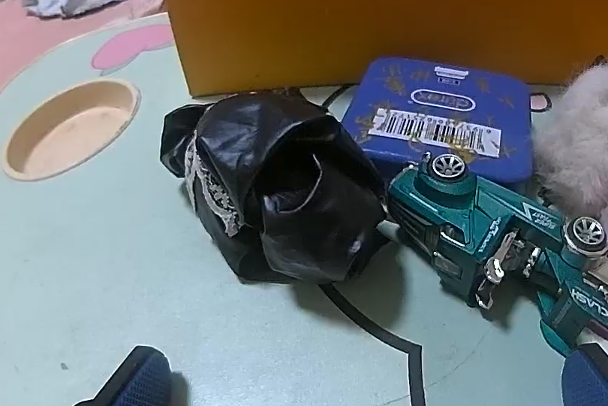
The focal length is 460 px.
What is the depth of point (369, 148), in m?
0.136
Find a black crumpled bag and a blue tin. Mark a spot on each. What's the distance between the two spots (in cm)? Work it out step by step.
Black crumpled bag: pixel (277, 179), depth ≈ 10.1 cm
Blue tin: pixel (443, 118), depth ≈ 14.6 cm
Difference in the image plane ≈ 5.0 cm
Depth difference = 14.6 - 10.1 = 4.5 cm
Total distance = √(difference in the image plane² + depth difference²) = √(5.0² + 4.5²) = 6.7 cm
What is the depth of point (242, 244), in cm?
11.6
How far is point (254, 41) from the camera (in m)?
0.172
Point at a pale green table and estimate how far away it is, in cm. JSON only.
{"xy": [231, 367], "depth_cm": 11.3}
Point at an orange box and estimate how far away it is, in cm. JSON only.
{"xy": [419, 7], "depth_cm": 16.1}
